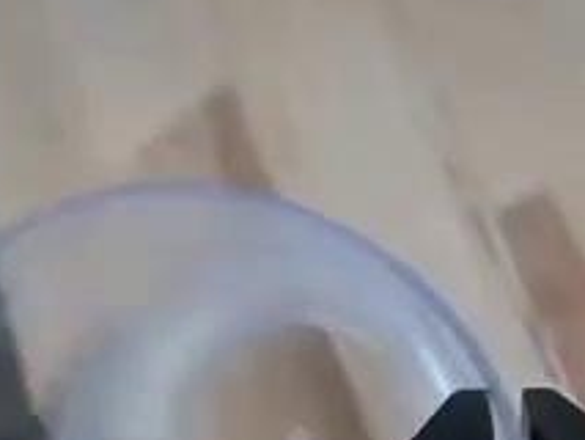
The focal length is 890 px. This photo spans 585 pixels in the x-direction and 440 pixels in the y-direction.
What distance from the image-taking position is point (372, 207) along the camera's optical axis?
0.597 feet

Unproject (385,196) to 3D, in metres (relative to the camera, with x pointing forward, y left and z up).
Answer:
(0.180, -0.020, 0.005)

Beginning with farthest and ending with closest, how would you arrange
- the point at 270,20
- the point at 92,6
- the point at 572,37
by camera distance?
1. the point at 92,6
2. the point at 270,20
3. the point at 572,37

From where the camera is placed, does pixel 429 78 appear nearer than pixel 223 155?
Yes

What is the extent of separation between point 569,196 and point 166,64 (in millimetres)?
105

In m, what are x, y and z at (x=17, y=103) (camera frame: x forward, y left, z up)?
(0.249, 0.070, 0.030)

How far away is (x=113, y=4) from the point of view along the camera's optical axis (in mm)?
230

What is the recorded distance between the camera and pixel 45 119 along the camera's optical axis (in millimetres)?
242

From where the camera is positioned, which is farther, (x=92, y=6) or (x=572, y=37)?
(x=92, y=6)

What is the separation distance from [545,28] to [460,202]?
0.118 feet

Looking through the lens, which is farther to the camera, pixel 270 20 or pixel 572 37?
pixel 270 20

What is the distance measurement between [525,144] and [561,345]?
1.49 inches

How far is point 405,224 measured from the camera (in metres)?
0.18

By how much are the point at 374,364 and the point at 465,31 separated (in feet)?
0.22

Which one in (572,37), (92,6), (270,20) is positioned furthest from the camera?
(92,6)

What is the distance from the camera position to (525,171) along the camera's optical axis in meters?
0.16

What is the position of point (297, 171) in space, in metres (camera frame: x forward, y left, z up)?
(0.194, -0.002, 0.010)

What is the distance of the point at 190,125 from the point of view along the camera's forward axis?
0.698 feet

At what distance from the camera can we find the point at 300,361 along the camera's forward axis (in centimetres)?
18.2

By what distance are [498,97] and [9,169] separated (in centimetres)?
13.9

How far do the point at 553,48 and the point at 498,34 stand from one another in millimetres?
12

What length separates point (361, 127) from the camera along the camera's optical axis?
0.18 metres

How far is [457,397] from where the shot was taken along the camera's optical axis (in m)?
0.10
